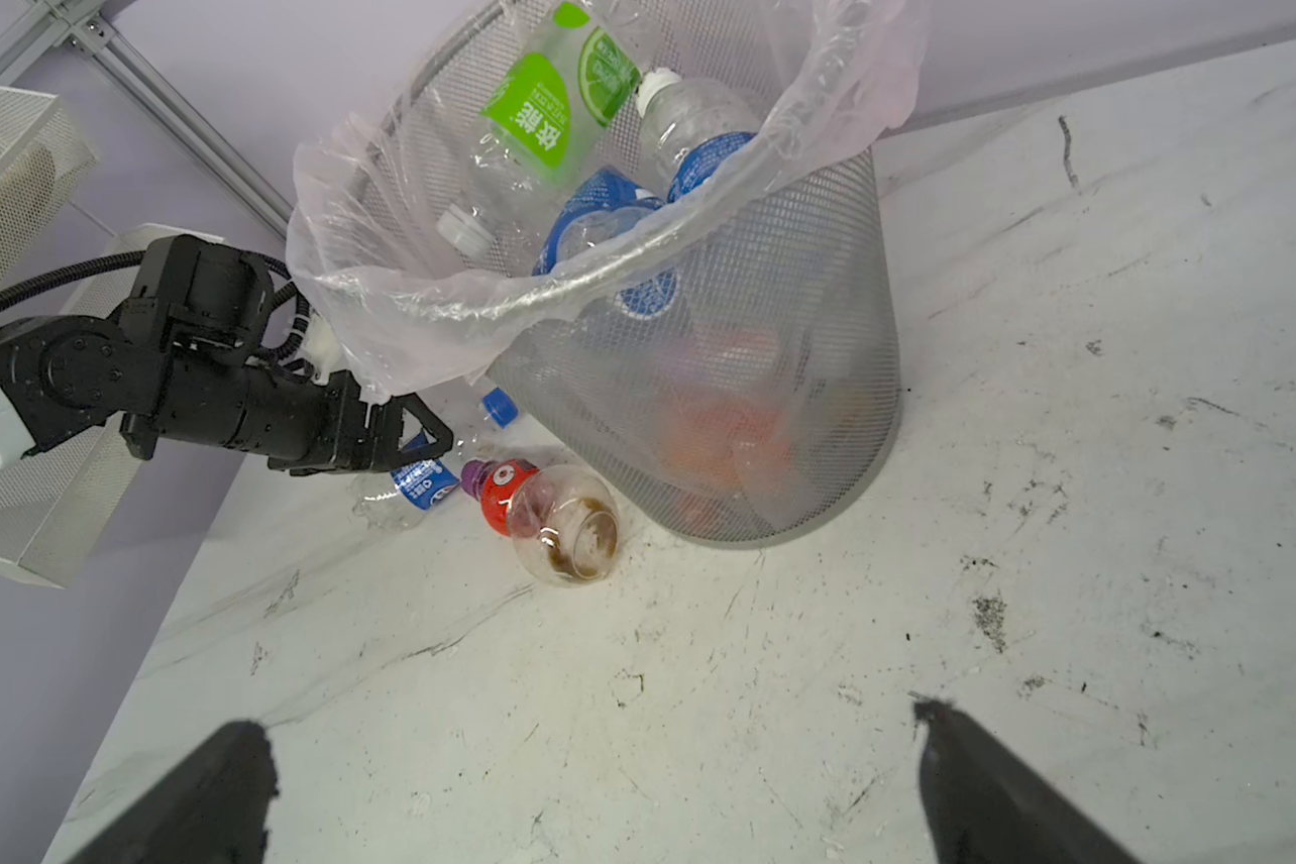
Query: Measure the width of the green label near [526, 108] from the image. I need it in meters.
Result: about 0.043 m
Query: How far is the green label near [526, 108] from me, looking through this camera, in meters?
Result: about 0.372 m
